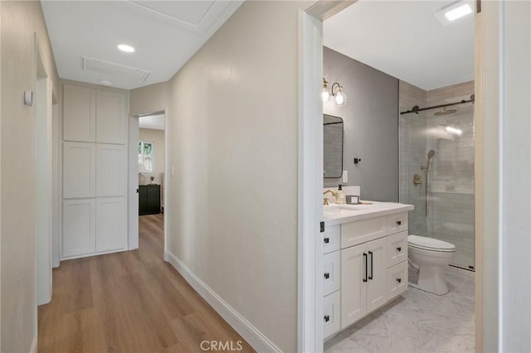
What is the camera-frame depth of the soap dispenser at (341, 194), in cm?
251.4
